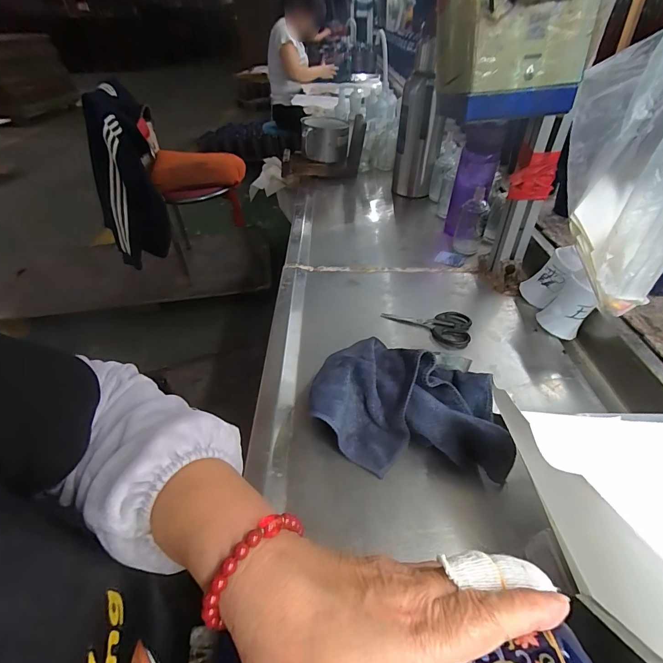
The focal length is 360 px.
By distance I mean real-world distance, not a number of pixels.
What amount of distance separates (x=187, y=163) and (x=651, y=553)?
178.0 cm

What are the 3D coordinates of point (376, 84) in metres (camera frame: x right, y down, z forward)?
(0.309, -1.681, 2.374)

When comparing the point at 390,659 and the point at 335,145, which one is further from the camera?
the point at 335,145

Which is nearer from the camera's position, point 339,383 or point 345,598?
point 345,598

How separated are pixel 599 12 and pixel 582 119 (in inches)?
7.78

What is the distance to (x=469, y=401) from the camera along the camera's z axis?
0.404m

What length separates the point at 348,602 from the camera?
166mm

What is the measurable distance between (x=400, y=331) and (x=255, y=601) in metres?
0.422

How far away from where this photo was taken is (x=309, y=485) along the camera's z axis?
0.374 meters

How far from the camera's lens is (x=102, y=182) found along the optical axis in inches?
52.25

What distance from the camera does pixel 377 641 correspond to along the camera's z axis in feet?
0.505

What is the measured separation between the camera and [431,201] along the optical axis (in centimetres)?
90.3

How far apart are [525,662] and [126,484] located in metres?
0.223

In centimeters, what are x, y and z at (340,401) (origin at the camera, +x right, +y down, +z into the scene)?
(1.1, 7.5, 38.9)

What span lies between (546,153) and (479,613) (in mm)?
556

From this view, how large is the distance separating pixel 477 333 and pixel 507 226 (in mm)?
200

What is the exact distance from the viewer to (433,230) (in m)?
0.785

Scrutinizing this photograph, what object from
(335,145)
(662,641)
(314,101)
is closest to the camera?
(662,641)

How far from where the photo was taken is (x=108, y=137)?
120.2 cm

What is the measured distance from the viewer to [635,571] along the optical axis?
0.195 metres

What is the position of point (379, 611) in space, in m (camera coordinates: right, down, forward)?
(0.022, 0.124, 0.164)

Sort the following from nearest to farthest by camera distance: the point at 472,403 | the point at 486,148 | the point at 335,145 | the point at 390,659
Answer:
the point at 390,659
the point at 472,403
the point at 486,148
the point at 335,145
